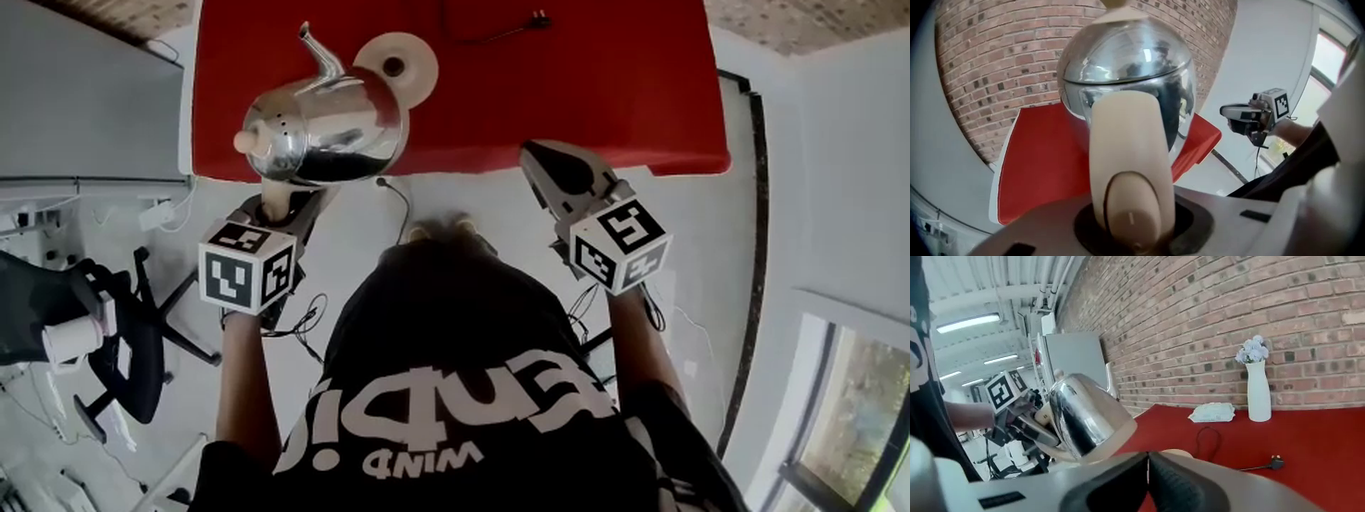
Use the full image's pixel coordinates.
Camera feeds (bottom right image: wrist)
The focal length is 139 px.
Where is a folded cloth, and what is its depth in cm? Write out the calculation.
Position in the image: (1212, 413)
Opposite edges: (1192, 412), (1234, 412)
Size in pixels = 1234 - 1192 = 42 px
Actual size ≈ 19.3 cm
Distance from the camera = focal length × actual size / size in pixels = 139 × 19.3 / 42 = 63.9 cm
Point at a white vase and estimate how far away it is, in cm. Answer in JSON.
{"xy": [1257, 391], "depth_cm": 46.3}
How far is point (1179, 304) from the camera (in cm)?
71.4
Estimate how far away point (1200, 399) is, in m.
0.784
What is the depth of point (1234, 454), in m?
0.360
